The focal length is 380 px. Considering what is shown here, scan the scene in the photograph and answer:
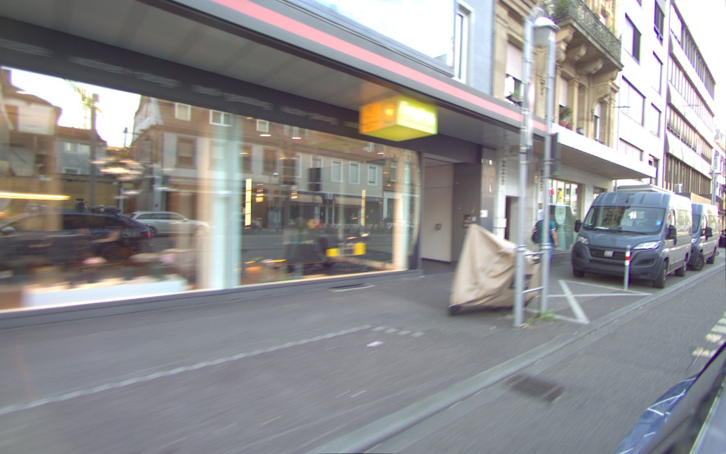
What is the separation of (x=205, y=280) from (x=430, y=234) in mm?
7996

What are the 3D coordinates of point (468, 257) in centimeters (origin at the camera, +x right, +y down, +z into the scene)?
(169, 51, 575)

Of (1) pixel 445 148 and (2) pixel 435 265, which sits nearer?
(1) pixel 445 148

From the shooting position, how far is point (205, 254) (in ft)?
20.8

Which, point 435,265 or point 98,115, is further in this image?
point 435,265

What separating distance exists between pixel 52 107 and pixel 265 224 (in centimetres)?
641

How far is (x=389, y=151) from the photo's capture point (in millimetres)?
9251

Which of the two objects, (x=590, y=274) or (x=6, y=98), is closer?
(x=6, y=98)

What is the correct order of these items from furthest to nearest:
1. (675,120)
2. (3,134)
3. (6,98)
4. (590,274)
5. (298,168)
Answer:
(675,120)
(298,168)
(590,274)
(3,134)
(6,98)

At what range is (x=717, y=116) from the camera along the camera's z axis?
135 feet

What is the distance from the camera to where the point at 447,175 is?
1190 cm

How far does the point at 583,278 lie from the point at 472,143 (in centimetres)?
456

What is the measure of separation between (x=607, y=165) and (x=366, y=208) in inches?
381

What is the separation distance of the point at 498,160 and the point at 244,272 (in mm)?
7984

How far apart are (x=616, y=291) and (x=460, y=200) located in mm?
4450

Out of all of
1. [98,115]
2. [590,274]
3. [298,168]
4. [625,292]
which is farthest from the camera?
[298,168]

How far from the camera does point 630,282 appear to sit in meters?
9.14

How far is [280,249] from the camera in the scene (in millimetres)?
9691

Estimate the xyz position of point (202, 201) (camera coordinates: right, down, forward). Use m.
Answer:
(-2.66, -0.35, 6.41)

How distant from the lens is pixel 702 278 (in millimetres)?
10914

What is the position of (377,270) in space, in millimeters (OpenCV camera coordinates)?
(419, 1026, 8340)

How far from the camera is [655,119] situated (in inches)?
963

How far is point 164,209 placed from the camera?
1165cm
